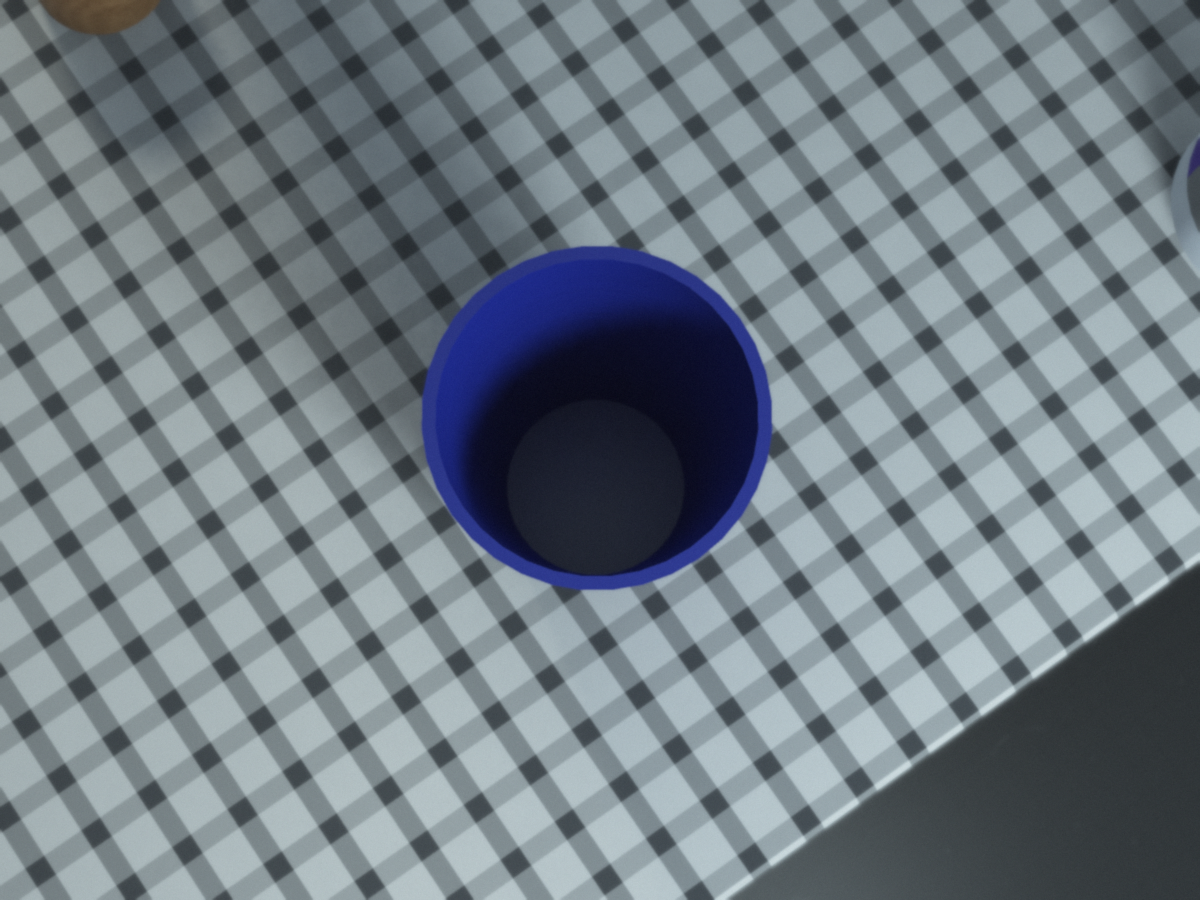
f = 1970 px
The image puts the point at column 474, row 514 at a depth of 430 mm.
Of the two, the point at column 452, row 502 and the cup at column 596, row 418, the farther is the cup at column 596, row 418.
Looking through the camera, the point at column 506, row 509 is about 510 mm away.
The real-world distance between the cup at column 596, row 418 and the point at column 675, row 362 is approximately 55 mm.
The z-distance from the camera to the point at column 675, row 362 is 473 mm.
